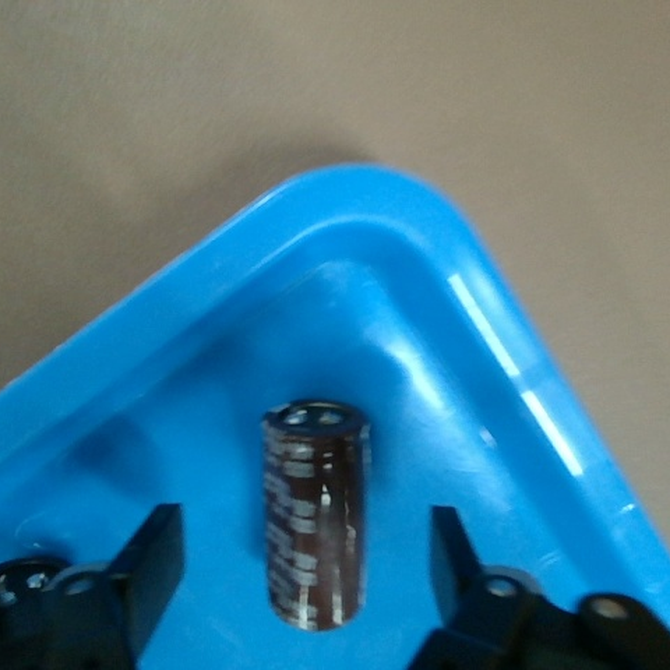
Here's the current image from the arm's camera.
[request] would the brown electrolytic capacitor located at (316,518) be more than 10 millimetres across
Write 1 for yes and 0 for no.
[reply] 1
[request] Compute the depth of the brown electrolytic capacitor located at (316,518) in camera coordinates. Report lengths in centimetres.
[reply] Somewhere near 14.6 centimetres.
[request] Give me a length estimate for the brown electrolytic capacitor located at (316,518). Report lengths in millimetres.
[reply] I'd put the brown electrolytic capacitor located at (316,518) at 65 millimetres.
